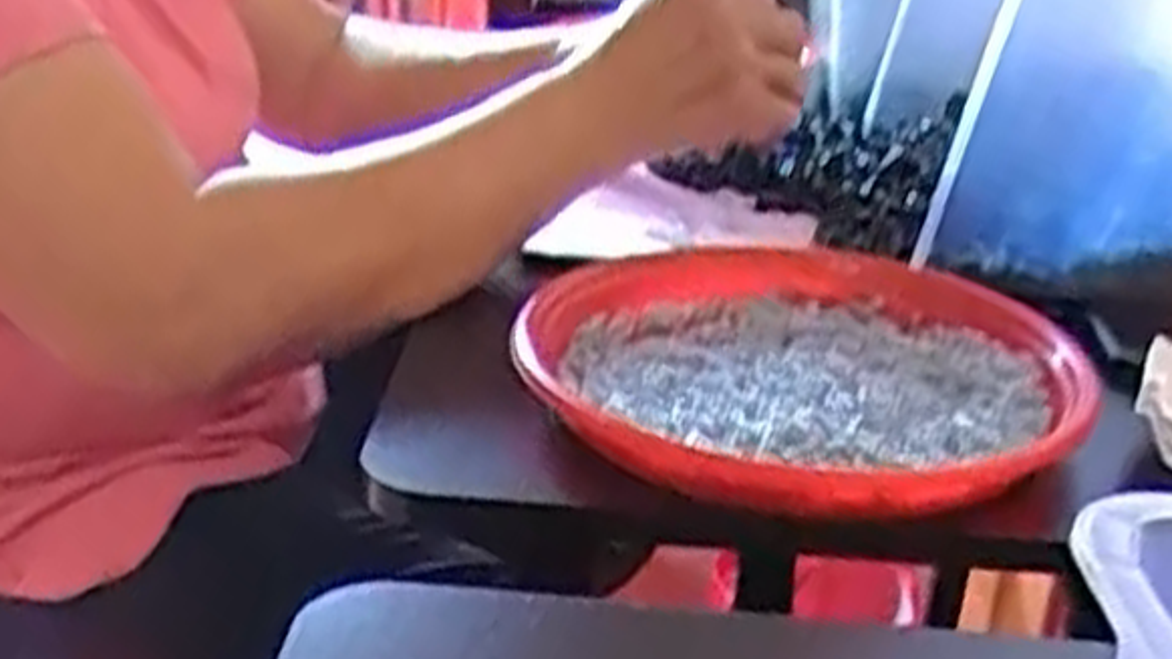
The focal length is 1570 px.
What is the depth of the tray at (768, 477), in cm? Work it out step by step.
Opposite edges: (508, 340), (1099, 414)
Actual size ≈ 25.7 cm
Size in the image = √((1099 - 508)² + (414 - 340)²) = 596 px
Depth = focal length · actual size / size in the image = 1570 · 25.7 / 596 = 67.7 cm
